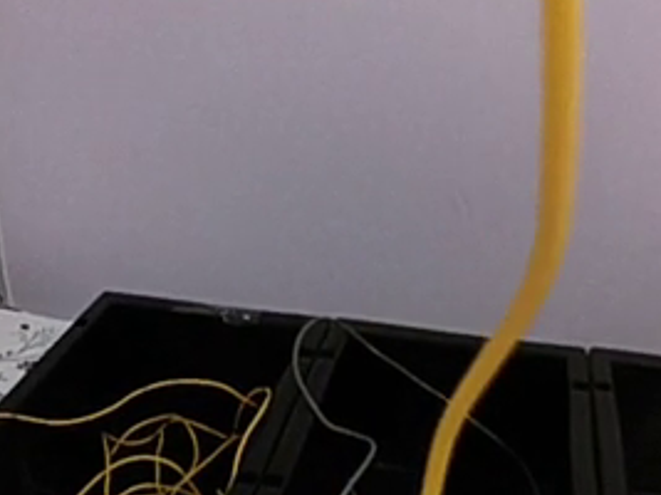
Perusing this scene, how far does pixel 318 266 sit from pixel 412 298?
6.5 cm

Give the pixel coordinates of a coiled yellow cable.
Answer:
[122, 476]

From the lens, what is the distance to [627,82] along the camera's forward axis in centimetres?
44.9

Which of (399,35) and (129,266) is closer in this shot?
(399,35)

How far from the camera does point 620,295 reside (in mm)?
496

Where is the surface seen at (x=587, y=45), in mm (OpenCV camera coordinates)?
(142, -115, 448)

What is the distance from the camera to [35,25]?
0.55 meters

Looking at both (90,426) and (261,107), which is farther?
(261,107)

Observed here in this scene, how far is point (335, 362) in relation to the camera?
36.2 centimetres

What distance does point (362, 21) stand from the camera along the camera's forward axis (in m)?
0.48

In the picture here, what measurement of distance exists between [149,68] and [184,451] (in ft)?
0.84

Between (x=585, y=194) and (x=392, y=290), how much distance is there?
0.456 ft

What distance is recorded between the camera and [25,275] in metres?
0.64

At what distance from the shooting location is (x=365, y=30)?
484 millimetres

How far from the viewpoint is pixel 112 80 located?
1.792 ft

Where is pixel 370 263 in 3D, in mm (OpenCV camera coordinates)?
(25, 10, 539)

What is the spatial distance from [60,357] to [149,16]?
251mm

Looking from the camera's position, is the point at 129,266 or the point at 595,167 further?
the point at 129,266
